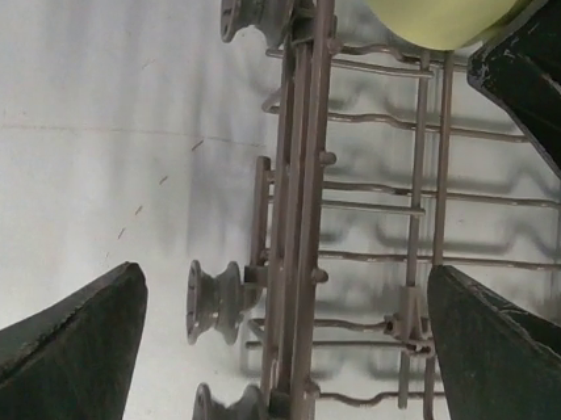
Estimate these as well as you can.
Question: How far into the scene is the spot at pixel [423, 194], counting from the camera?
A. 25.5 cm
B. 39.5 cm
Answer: A.

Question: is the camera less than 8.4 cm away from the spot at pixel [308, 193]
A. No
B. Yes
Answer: A.

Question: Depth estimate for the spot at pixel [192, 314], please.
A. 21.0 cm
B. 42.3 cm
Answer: A.

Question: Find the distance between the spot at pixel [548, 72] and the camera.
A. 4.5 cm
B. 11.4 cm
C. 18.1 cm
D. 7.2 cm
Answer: C.

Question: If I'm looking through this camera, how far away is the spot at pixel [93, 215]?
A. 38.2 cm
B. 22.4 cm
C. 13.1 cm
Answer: B.

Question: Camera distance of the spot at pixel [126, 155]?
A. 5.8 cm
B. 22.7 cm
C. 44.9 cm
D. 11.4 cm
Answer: B.

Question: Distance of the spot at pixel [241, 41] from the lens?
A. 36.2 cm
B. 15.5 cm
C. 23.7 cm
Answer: C.

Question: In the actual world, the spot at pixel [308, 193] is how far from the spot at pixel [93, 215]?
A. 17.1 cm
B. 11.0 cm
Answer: B.

